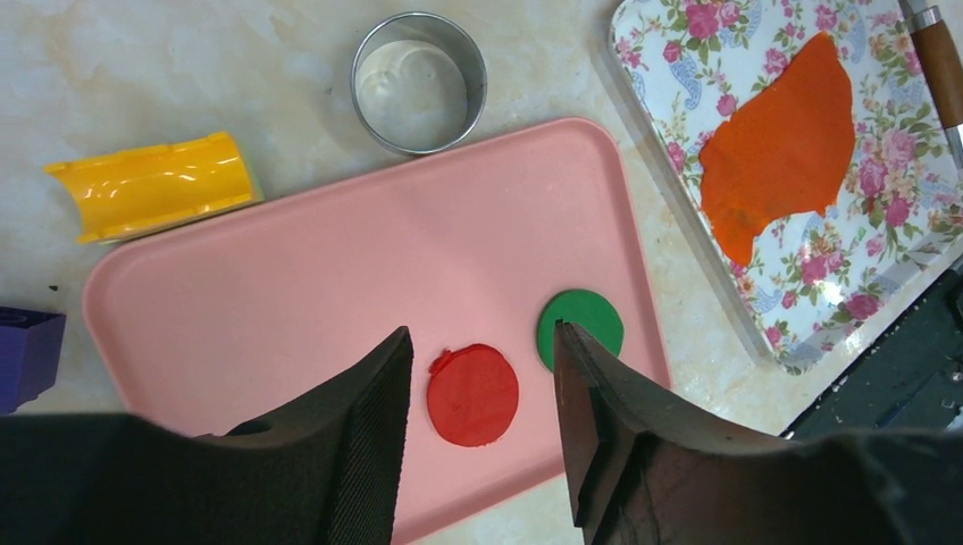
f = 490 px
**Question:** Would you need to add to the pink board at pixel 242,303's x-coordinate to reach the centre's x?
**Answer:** Yes.

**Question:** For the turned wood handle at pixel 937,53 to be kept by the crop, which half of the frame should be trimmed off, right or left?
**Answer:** Left.

